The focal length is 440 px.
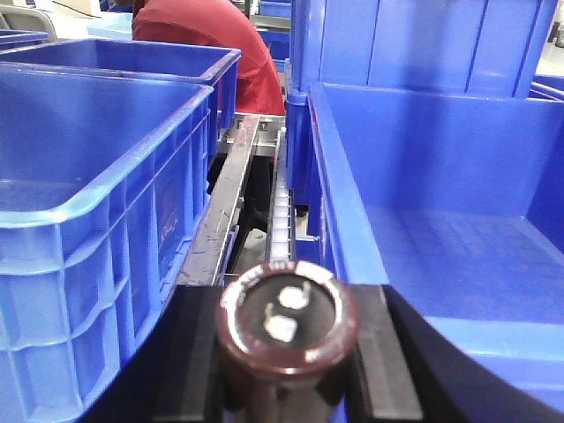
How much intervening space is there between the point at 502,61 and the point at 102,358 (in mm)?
573

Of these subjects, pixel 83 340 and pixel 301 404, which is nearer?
pixel 301 404

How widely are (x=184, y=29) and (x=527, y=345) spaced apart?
1.18 meters

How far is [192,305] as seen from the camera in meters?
0.10

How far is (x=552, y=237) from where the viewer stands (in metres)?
0.55

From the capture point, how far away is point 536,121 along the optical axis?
21.69 inches

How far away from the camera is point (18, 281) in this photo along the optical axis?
0.711 ft

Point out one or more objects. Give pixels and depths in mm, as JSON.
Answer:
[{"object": "cylindrical capacitor", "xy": [284, 322], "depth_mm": 87}, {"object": "white roller track", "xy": [281, 222], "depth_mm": 621}]

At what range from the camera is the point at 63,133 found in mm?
595

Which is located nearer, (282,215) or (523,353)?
(523,353)

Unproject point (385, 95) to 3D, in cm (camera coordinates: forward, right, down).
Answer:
(56.5, 13.2, -14.8)

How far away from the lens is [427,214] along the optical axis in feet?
1.98

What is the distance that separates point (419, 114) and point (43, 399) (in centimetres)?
49.1

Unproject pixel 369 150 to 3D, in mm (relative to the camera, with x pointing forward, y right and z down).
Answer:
(585, 115, -80)

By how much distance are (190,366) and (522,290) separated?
1.542ft

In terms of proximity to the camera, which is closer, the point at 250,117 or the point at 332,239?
the point at 332,239

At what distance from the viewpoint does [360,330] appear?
0.09m

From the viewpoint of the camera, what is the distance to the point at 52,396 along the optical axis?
0.26 metres
